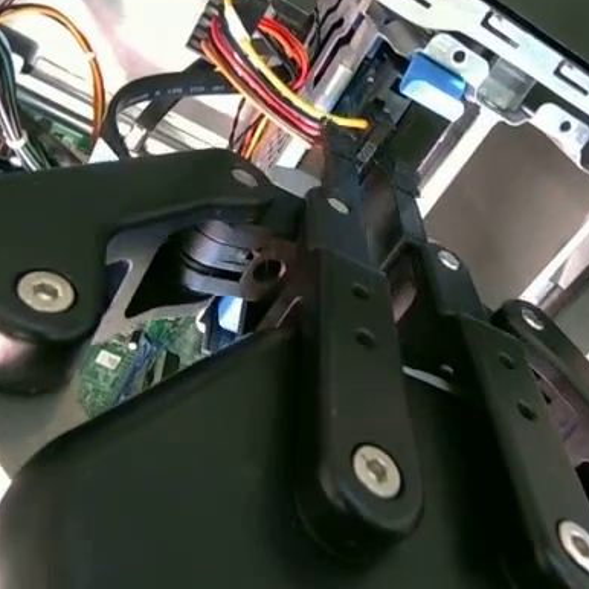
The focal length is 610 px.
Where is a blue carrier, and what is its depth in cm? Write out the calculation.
Position in the image: (437, 78)
Endpoints: (407, 70), (462, 102)
Apparent size = √((462 - 407)² + (102 - 70)²) = 64 px
Actual size ≈ 1.6 cm
Distance from the camera = focal length × actual size / apparent size = 610 × 1.6 / 64 = 15.2 cm
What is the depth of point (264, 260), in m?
0.116
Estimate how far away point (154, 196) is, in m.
0.095
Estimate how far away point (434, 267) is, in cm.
11.9
